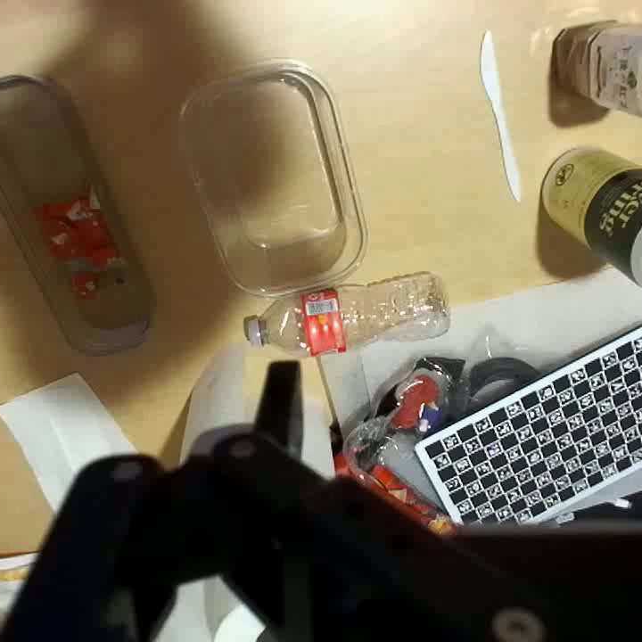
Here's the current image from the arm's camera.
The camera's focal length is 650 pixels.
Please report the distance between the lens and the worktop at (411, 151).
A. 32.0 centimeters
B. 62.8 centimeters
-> B. 62.8 centimeters
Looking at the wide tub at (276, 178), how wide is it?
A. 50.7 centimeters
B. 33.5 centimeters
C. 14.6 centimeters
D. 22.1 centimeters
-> C. 14.6 centimeters
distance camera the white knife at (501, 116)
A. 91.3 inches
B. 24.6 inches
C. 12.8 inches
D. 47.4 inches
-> B. 24.6 inches
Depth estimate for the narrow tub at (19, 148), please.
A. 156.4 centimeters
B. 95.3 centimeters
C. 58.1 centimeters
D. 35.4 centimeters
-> C. 58.1 centimeters
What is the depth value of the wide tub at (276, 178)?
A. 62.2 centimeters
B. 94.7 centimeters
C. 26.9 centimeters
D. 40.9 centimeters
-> A. 62.2 centimeters
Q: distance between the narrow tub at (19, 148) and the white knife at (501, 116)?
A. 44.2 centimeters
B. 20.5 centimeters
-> A. 44.2 centimeters
